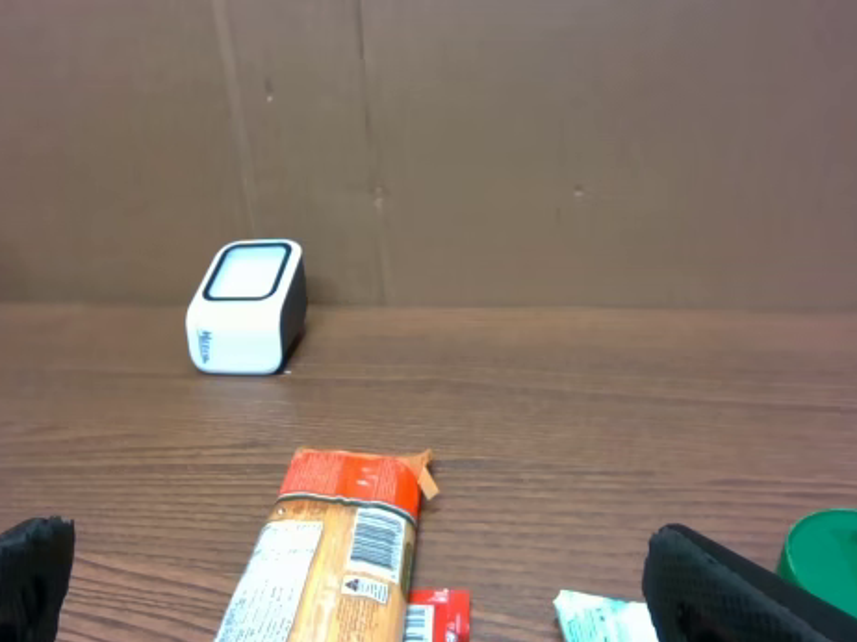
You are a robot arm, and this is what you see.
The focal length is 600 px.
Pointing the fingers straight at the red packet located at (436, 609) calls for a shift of 36 mm to the right and 173 mm down.
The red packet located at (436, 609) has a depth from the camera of 292 mm.
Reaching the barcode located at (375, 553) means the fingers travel 7 mm to the right, 155 mm down and 156 mm forward.
